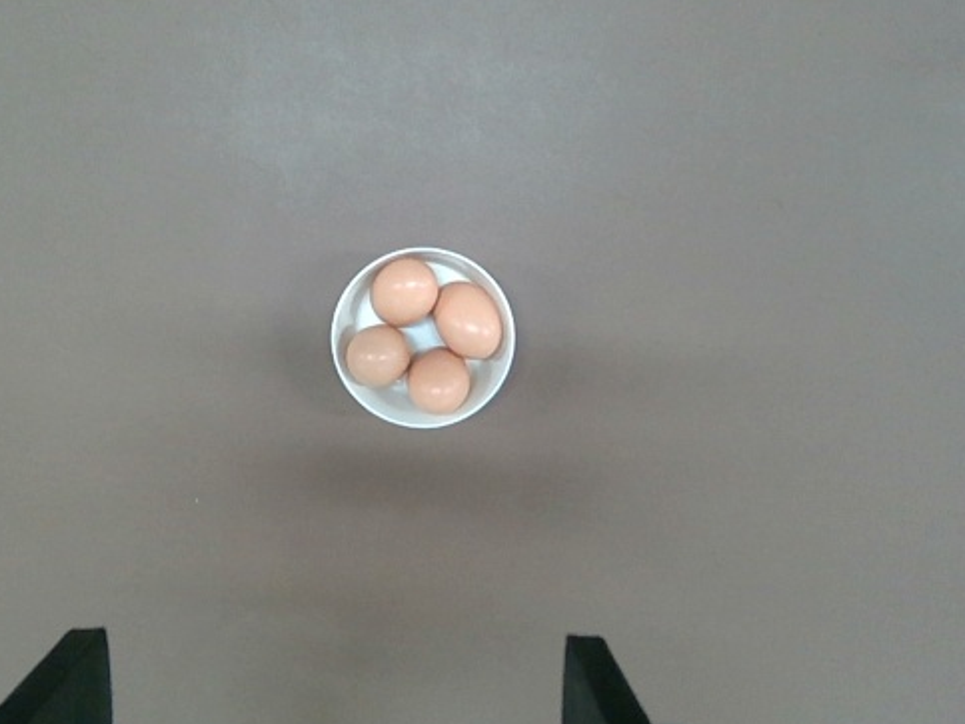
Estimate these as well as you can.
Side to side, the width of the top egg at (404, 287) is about 4 cm.
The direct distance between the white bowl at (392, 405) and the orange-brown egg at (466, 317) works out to 8 cm.
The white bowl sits 52 cm from the camera.
